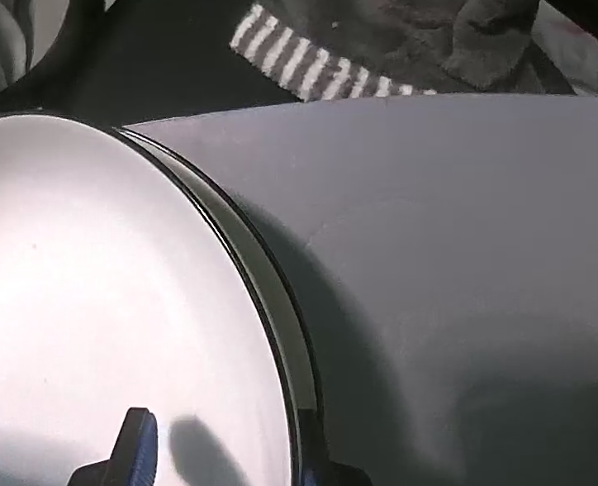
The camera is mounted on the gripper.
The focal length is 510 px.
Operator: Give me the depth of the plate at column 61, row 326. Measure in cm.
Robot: about 13.4 centimetres
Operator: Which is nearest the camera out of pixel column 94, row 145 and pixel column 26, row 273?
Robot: pixel column 94, row 145
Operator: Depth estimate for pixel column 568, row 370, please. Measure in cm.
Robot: about 13.7 centimetres
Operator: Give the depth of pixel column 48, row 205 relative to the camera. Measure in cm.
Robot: about 12.6 centimetres
